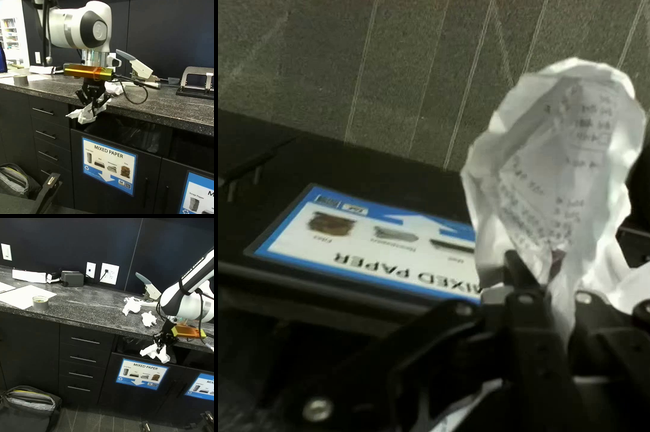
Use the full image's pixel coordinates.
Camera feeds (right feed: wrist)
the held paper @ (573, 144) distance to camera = 14.1 cm.
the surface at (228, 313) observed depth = 38.1 cm.
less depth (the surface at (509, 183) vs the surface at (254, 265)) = The surface at (509, 183).
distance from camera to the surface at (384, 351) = 9.9 cm.
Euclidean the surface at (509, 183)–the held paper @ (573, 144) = 2.6 cm.
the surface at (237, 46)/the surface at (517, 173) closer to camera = The surface at (517, 173).
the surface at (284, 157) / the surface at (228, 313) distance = 33.3 cm.
